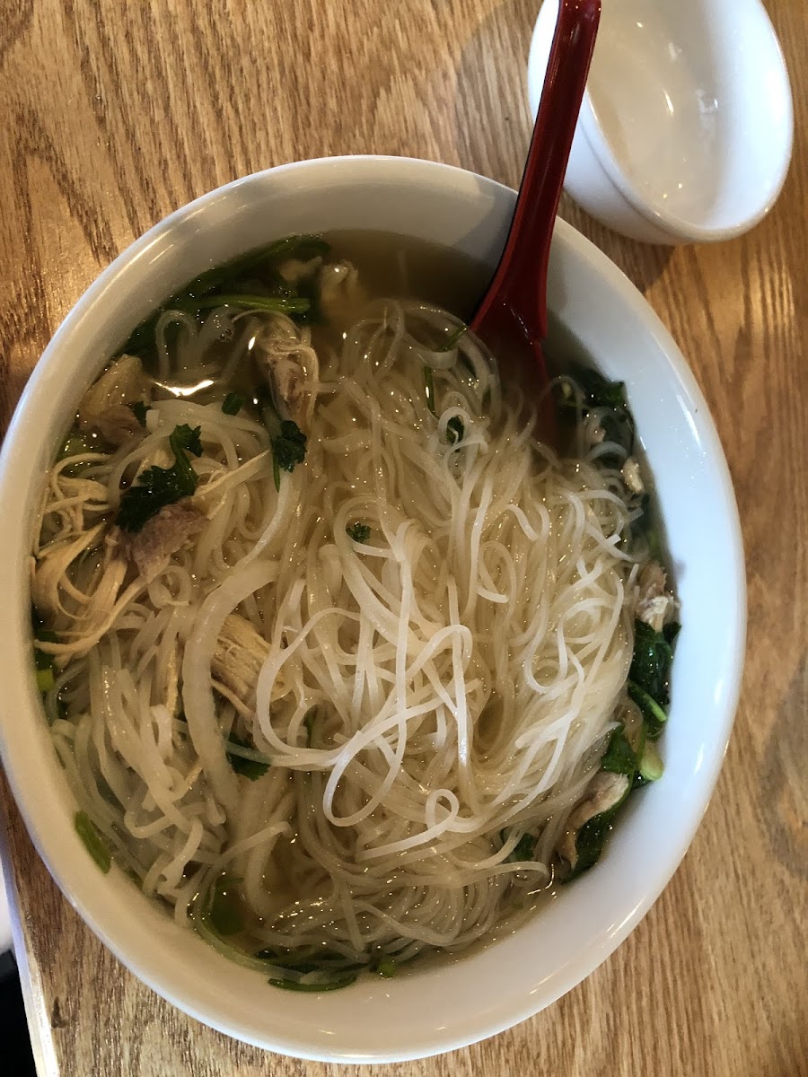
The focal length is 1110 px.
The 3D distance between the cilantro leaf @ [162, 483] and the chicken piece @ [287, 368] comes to 0.042 metres.
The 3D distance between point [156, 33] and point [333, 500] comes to 0.120 metres.
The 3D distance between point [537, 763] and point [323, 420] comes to 0.100 metres.
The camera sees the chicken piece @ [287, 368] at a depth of 0.267 metres.
